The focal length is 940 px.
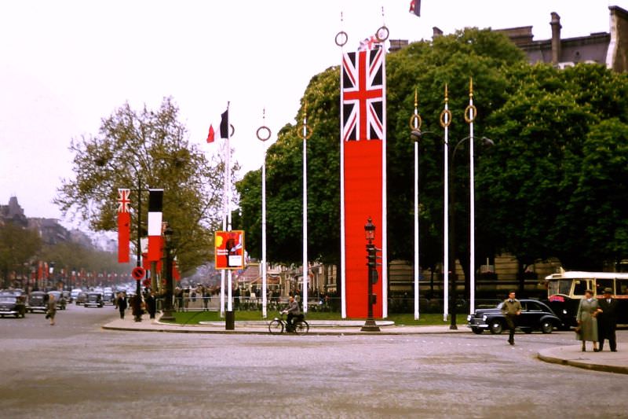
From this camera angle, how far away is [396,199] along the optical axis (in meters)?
58.0

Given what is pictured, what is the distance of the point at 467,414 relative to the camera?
12.6 m

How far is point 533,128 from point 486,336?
736 inches

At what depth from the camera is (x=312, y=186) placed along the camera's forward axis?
2287 inches

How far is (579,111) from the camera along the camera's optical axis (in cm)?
5188

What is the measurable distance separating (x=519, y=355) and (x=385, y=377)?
8.52m

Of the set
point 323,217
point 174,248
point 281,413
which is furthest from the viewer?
point 174,248

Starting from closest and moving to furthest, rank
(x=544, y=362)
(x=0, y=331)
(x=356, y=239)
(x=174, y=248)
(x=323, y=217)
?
(x=544, y=362) → (x=0, y=331) → (x=356, y=239) → (x=323, y=217) → (x=174, y=248)

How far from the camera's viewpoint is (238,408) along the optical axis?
42.8ft

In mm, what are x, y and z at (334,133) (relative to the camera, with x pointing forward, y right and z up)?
(59250, 1317, 4822)

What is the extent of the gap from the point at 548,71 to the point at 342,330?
2456cm

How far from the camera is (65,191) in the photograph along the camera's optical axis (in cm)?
6712

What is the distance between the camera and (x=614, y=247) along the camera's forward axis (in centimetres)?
4900

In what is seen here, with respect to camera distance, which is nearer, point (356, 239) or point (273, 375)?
point (273, 375)

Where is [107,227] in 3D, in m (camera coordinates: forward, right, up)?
(66.62, -14.73, -1.29)

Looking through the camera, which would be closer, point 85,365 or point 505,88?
point 85,365

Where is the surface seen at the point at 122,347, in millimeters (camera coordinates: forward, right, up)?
(27609, -5640, -4077)

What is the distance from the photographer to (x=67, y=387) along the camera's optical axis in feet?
52.1

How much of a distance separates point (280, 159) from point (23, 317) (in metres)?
19.3

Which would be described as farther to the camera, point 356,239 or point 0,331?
point 356,239

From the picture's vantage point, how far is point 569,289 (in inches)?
1778

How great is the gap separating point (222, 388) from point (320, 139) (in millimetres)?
43879

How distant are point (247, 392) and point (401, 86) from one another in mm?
45073
